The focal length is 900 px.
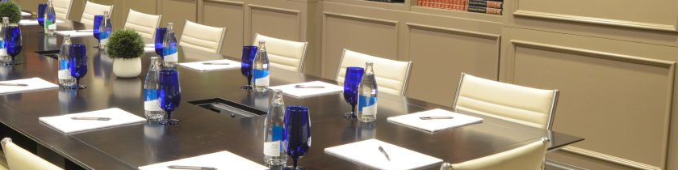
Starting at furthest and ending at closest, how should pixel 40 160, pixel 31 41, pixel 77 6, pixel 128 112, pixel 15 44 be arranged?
pixel 77 6, pixel 31 41, pixel 15 44, pixel 128 112, pixel 40 160

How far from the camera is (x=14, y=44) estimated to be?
12.4 ft

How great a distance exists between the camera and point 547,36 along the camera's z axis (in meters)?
4.67

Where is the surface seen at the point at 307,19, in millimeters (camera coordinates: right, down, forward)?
(-220, -459, 6221)

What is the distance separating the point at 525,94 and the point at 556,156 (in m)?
1.72

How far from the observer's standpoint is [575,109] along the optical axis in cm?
465

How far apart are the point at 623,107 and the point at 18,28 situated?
9.38ft

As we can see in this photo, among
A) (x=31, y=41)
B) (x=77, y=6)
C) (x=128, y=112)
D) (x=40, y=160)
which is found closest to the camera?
(x=40, y=160)

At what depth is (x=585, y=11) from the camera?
448 cm

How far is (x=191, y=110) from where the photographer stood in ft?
9.87

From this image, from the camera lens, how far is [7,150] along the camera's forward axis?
2.03 m

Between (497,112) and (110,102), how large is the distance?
1385 millimetres

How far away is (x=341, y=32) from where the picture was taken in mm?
6094

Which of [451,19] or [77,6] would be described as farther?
[77,6]

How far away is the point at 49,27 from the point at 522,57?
2.60 m

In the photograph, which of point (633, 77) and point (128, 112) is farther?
point (633, 77)

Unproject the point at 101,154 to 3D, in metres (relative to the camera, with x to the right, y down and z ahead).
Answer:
(-0.64, 0.18, 2.39)

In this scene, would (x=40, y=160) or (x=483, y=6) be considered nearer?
(x=40, y=160)

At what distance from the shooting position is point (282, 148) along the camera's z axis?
7.59ft

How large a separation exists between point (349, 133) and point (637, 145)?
7.24 feet

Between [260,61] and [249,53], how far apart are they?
0.26 feet

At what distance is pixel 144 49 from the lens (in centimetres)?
359

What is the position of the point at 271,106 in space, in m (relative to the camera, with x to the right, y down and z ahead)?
(-0.17, 0.05, 2.30)
